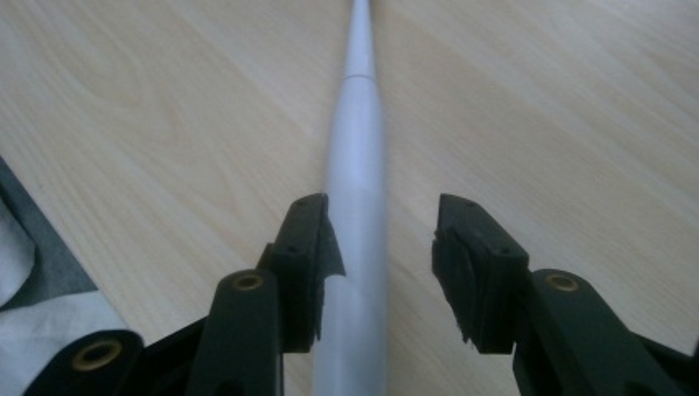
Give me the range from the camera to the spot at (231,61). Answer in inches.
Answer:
about 7.1 in
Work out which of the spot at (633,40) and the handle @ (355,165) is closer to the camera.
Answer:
the handle @ (355,165)
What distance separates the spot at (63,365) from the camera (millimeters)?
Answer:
about 53 mm
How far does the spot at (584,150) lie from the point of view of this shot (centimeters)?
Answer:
about 16.0 cm
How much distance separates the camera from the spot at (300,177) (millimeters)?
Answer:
about 163 mm
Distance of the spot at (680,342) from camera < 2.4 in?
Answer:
no
